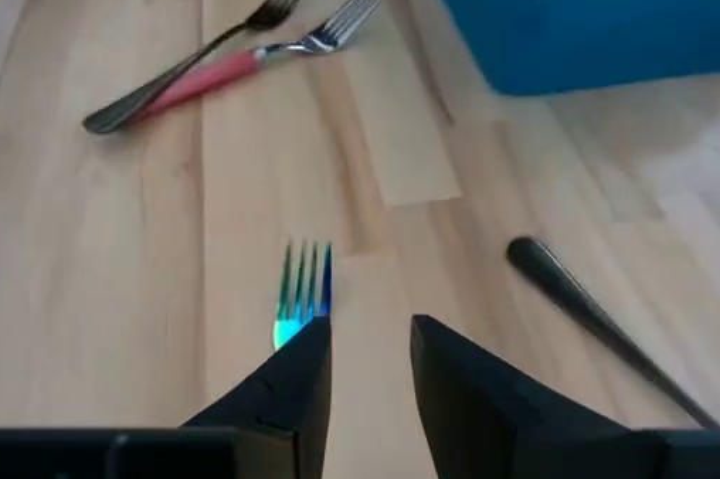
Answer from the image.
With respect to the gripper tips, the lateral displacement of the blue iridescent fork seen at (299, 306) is 2.5 cm to the left.
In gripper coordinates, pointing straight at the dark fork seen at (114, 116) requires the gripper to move up.
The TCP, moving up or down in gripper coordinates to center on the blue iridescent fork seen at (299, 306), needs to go 3.9 cm down.
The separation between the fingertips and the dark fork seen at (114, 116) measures 22.8 cm.
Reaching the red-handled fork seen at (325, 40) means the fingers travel 1.6 cm to the left, 8.2 cm up and 24.3 cm forward.
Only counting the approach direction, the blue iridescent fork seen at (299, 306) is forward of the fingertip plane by 8.9 cm.
